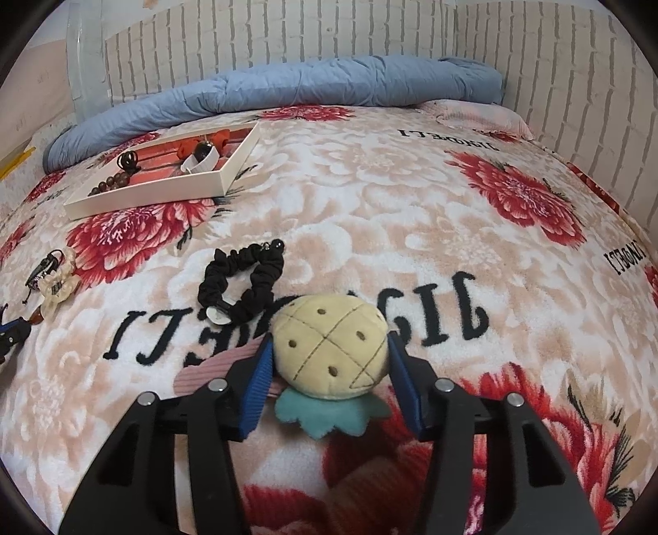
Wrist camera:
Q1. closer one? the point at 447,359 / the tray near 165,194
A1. the point at 447,359

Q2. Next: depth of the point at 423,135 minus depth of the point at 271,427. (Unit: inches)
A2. about 14.3 in

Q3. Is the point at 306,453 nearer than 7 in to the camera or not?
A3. yes

